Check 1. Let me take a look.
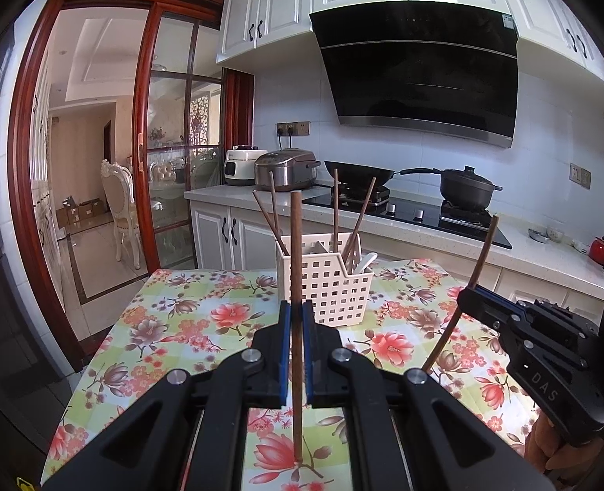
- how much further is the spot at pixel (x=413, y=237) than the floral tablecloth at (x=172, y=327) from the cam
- 11.3 inches
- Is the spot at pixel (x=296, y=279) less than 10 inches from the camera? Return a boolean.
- True
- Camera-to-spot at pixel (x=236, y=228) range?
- 44.5 inches
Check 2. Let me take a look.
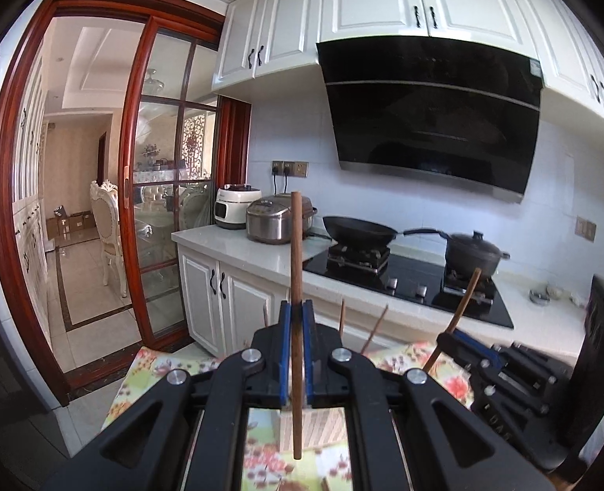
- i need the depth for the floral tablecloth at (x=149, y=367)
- 16.8 inches
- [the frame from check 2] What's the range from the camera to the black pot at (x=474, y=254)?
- 25.8 inches
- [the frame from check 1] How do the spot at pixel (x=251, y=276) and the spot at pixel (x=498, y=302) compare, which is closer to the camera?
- The spot at pixel (x=498, y=302)
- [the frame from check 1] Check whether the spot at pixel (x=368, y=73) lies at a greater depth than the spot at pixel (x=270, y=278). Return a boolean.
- True
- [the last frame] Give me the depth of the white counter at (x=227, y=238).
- 46.7 inches
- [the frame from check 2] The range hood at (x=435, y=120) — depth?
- 29.6 inches
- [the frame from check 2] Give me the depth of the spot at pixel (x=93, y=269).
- 88.6 inches
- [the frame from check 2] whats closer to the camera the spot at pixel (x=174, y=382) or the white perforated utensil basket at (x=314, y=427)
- The spot at pixel (x=174, y=382)
